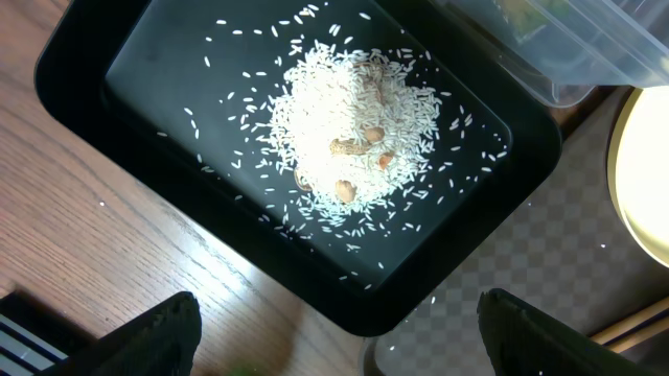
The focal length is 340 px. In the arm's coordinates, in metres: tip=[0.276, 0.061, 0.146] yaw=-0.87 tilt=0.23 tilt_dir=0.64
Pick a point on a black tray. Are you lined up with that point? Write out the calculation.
Black tray: pixel (117, 85)
Spot straight below the gripper: (332, 187)
Gap right in the image ≈ -0.148 m
Gap up in the image ≈ 0.070 m
Image right, in the arm's axes = (cos(yaw), sin(yaw)) = (cos(-0.87), sin(-0.87)) = (0.645, -0.764)
Image up, in the arm's axes = (-sin(yaw), cos(yaw)) = (0.764, 0.645)
Move = gap right * image right + gap up * image up = -0.148 * (0.645, -0.764) + 0.070 * (0.764, 0.645) = (-0.042, 0.158) m
Goal = tip + move = (0.276, 0.061) + (-0.042, 0.158) = (0.234, 0.219) m
Distance to move = sqrt((-0.042)^2 + 0.158^2) = 0.163 m
Lined up (within 0.02 m)? 0.163 >= 0.02, so no
